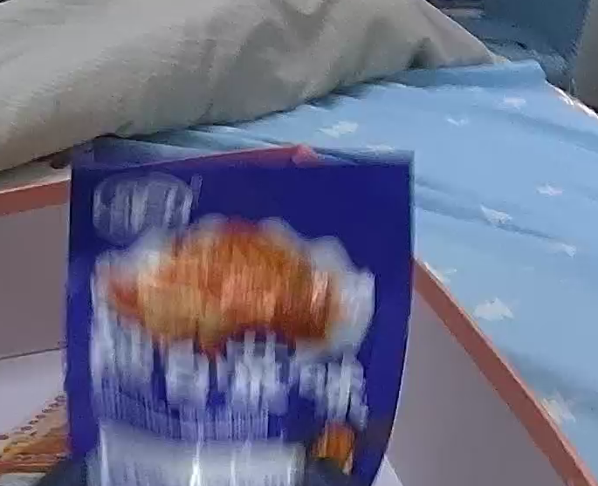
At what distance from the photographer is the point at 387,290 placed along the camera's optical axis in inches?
6.97

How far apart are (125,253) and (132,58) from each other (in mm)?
448

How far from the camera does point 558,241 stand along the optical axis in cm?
50.6

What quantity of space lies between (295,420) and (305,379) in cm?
1.1

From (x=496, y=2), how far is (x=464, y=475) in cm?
171.2

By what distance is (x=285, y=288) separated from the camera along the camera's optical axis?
0.567ft

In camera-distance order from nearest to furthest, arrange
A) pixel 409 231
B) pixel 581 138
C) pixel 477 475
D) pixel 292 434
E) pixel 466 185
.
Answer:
pixel 292 434 → pixel 409 231 → pixel 477 475 → pixel 466 185 → pixel 581 138

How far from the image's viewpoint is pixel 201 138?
624 millimetres

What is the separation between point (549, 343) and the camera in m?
0.400

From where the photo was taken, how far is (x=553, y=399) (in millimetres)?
360

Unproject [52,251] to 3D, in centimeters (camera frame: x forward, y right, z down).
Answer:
(34.8, -13.8, 0.3)

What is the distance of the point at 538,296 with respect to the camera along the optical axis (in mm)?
442

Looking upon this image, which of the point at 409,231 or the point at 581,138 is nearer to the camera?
the point at 409,231

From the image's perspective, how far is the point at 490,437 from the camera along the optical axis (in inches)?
9.03

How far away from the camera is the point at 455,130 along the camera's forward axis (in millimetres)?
679

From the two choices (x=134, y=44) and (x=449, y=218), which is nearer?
(x=449, y=218)

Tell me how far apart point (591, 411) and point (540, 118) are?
0.469m

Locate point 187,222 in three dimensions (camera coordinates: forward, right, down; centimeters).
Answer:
(17.9, -3.1, -0.6)

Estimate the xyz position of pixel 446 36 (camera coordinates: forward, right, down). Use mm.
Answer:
(799, 196, -268)

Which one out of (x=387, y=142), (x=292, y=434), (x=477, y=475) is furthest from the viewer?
(x=387, y=142)

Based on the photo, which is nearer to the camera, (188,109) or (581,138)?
(188,109)

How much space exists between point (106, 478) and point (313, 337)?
64 millimetres

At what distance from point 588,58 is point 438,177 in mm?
1774
